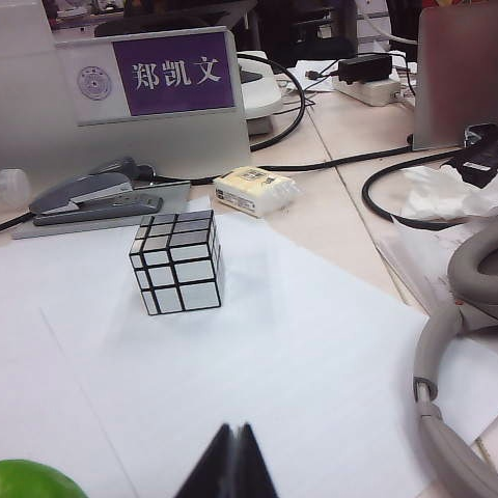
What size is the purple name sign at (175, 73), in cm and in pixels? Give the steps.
Physical size ≈ 11.8 cm
Endpoints: (122, 79), (228, 68)
Size in the image = sqrt((228 - 122)^2 + (79 - 68)^2) = 107 px
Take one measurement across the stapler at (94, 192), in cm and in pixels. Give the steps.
Physical size ≈ 5.3 cm
Endpoints: (92, 170), (97, 219)
Size in the image = sqrt((97 - 92)^2 + (219 - 170)^2) = 49 px
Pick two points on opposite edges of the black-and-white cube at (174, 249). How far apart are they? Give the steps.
Physical size ≈ 7.7 cm
Endpoints: (170, 214), (182, 310)
Size in the image = sqrt((182 - 170)^2 + (310 - 214)^2) = 97 px
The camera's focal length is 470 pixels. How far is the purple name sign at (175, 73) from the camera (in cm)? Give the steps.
Depth = focal length * physical size / size in the image = 470 * 11.8 / 107 = 51.8 cm
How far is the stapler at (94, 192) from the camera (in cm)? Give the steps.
Depth = focal length * physical size / size in the image = 470 * 5.3 / 49 = 50.8 cm
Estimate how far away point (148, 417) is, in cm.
28.3
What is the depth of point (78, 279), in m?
0.422
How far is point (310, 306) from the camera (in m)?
0.356
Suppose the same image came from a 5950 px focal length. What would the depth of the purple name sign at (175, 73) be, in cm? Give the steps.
Depth = focal length * physical size / size in the image = 5950 * 11.8 / 107 = 656.2 cm
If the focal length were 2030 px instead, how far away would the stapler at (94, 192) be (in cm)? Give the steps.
Depth = focal length * physical size / size in the image = 2030 * 5.3 / 49 = 219.6 cm
